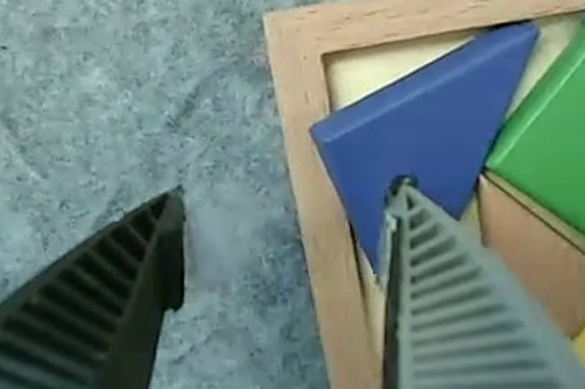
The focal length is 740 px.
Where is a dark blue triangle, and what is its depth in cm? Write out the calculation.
Location: (434, 130)
Opposite edges: (411, 72), (474, 187)
Apparent size = sqrt((474 - 411)^2 + (187 - 72)^2) = 131 px
Real size: about 2.5 cm
Distance = focal length * real size / apparent size = 740 * 2.5 / 131 = 14.1 cm
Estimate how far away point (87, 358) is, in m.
0.090
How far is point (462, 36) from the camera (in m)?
0.145
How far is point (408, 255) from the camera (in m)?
0.106
